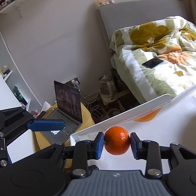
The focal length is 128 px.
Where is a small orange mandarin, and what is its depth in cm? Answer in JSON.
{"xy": [117, 140], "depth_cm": 13.6}
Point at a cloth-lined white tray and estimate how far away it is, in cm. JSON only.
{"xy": [87, 131], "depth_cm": 20.7}
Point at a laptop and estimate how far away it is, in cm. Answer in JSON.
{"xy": [68, 109], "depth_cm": 76.7}
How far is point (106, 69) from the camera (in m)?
1.279
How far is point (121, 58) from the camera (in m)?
0.848
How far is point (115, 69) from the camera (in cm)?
121.4
